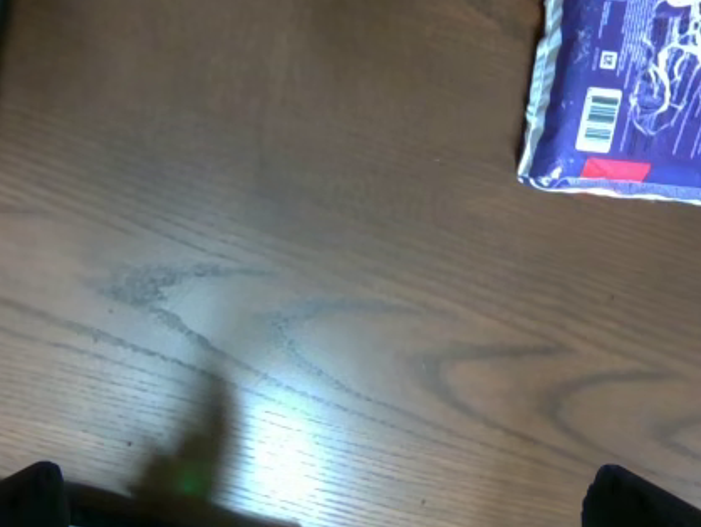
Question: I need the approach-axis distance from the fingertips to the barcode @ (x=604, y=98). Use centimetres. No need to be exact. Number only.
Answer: 24

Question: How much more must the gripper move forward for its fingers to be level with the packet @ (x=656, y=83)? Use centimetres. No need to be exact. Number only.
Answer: 24

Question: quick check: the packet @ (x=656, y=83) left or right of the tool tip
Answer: right

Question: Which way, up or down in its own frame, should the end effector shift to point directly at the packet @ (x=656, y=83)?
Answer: up

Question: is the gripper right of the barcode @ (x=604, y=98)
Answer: No.

